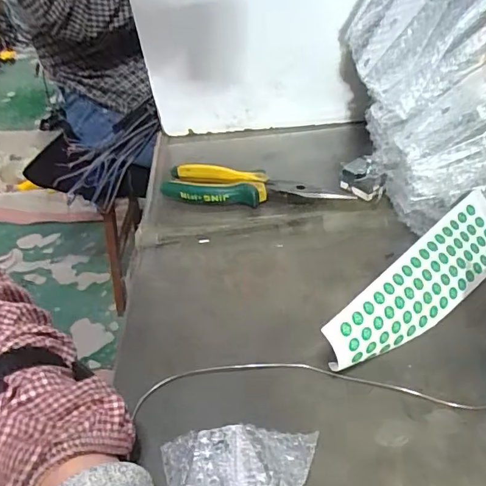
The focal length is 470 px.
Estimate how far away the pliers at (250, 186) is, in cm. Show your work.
Edge pixels: (163, 181), (361, 196)
True size across the view ≈ 20.8 cm
Apparent size = √((361 − 163)² + (196 − 181)²) = 199 px
Depth = focal length × true size / apparent size = 470 × 20.8 / 199 = 49.1 cm
